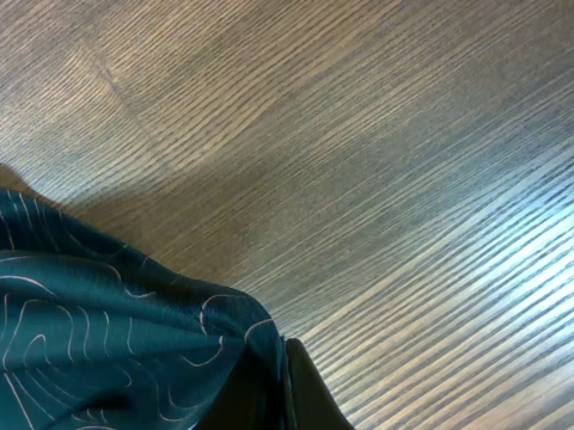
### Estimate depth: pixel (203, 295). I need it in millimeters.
224mm.

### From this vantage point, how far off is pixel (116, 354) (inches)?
9in.

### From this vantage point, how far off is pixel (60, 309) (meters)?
0.22m.

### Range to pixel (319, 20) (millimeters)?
221mm.

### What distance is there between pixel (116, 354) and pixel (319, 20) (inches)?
9in.

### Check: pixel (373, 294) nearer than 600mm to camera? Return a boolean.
True

